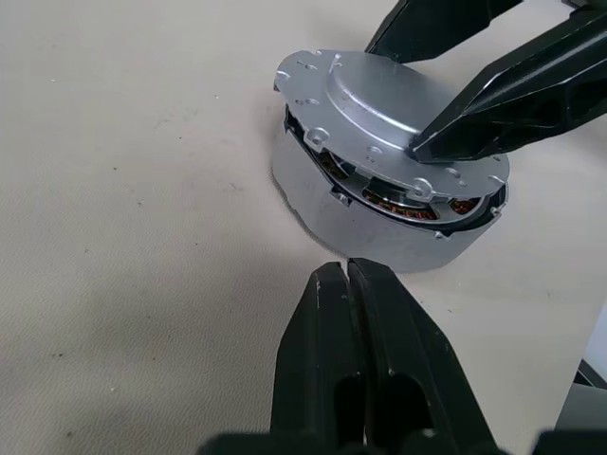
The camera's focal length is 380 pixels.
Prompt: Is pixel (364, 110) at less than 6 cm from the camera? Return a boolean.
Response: false

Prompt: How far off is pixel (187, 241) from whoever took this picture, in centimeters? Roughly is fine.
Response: roughly 13 cm

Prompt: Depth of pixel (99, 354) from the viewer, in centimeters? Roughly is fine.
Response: roughly 11 cm

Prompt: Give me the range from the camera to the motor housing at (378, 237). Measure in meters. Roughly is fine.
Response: roughly 0.13 m

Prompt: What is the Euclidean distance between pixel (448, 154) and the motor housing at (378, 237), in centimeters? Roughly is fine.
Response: roughly 4 cm

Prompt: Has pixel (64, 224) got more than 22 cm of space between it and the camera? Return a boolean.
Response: false

